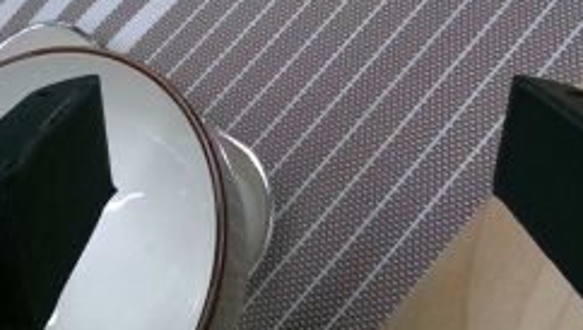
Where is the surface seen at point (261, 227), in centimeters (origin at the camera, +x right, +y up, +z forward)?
(-1.1, -2.2, 18.4)

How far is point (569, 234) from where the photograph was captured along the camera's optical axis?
86 millimetres

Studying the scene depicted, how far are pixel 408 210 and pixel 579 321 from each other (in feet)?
0.20

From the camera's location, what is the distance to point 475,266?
0.579 ft

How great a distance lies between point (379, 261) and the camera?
18.3 centimetres

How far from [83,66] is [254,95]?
0.07 meters

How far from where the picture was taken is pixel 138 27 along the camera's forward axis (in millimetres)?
236

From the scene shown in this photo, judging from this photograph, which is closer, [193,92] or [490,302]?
[490,302]

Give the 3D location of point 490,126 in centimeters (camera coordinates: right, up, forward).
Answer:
(7.1, 1.4, 19.0)

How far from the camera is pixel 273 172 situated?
0.658ft

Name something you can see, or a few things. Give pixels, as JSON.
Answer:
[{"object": "small white bowl", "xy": [124, 244]}]

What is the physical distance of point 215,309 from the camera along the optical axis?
0.391ft

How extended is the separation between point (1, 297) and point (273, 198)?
0.13 m

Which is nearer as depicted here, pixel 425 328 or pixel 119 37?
pixel 425 328

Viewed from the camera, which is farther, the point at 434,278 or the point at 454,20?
the point at 454,20

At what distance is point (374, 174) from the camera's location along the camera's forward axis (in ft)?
0.63

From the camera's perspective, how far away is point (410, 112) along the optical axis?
19.7 cm

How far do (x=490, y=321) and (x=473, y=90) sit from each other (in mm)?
81
